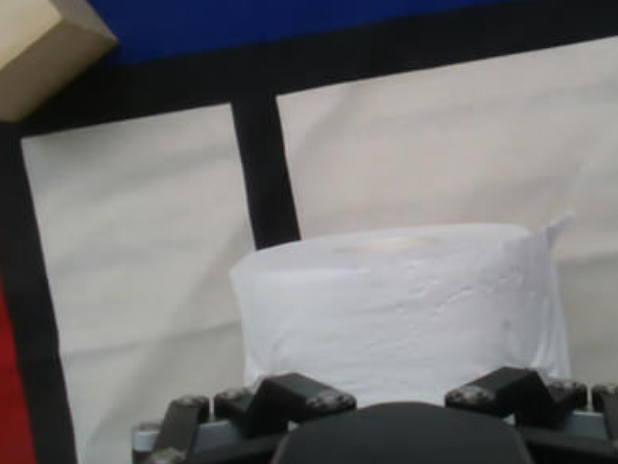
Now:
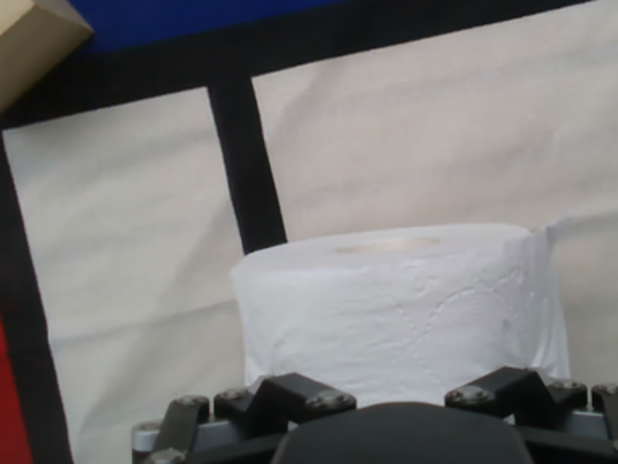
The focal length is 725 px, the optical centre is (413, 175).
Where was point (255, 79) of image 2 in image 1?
[279, 98]
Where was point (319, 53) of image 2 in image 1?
[346, 75]
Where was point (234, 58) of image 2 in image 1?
[258, 76]
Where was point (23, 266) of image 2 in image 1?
[37, 276]
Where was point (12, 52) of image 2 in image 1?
[36, 63]
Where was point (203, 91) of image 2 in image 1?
[227, 107]
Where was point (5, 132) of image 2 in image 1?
[24, 140]
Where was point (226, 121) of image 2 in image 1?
[248, 139]
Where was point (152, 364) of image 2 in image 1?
[162, 382]
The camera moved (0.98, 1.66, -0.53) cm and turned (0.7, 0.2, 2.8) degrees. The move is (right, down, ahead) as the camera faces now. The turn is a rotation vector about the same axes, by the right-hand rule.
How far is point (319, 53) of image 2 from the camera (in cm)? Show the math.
Same point in image 1: (346, 75)
Lens distortion: small
Corrected for the turn = (346, 75) rotated by (-0.7, -0.2, -2.8) degrees = (339, 87)
Disparity in y = 87 - 53 = 34 px
Pixels from centre = 87 - 175 = -88 px
Depth = (focal length · move down - pixels from centre · move ahead) / disparity = (725 · 1.66 - (-88) · (-0.53)) / 34 = (1203.5 - 46.64) / 34 = 1156.86 / 34 = 34.0 cm
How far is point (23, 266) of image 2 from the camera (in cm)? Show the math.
Same point in image 1: (37, 276)
Lens distortion: small
Corrected for the turn = (37, 276) rotated by (-0.7, -0.2, -2.8) degrees = (39, 304)
Disparity in y = 304 - 266 = 38 px
Pixels from centre = 304 - 175 = 129 px
Depth = (focal length · move down - pixels from centre · move ahead) / disparity = (725 · 1.66 - 129 · (-0.53)) / 38 = (1203.5 - (-68.37)) / 38 = 1271.87 / 38 = 33.5 cm
